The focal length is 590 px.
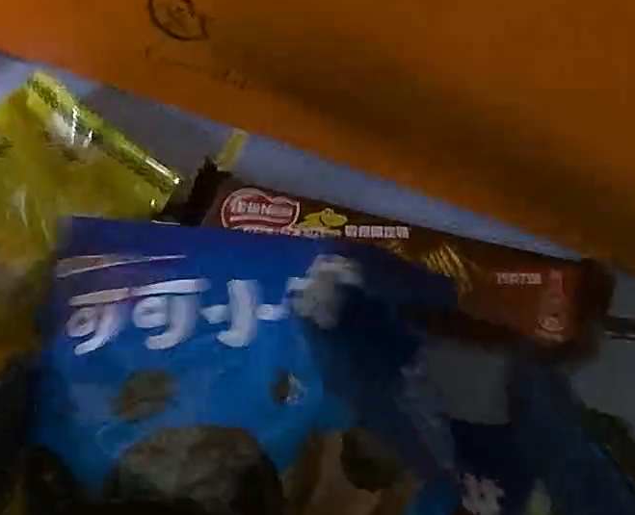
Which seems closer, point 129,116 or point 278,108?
point 278,108

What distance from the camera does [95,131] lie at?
0.575 ft

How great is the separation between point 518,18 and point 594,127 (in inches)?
1.27

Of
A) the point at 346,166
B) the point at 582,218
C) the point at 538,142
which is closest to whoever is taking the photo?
the point at 538,142

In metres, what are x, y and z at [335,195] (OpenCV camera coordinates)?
(0.005, -0.018, 0.174)

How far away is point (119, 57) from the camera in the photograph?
16.4 cm

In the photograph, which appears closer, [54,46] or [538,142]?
[538,142]

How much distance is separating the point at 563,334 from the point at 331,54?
3.83 inches

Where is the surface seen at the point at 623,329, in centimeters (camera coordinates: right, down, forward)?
(9.1, 2.4, 16.1)

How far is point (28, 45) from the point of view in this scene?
18.0 centimetres

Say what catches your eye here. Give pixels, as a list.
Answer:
- brown chocolate bar (433, 257)
- blue cookie packet (215, 364)

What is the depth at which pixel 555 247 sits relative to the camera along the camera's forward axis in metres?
0.169

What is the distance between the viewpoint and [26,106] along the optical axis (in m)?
0.177

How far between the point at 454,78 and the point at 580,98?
0.027 m

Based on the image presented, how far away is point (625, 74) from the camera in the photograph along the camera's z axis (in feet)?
0.328

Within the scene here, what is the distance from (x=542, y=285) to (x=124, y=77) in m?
0.140

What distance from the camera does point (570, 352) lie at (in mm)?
156

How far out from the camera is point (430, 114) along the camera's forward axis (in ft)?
0.442
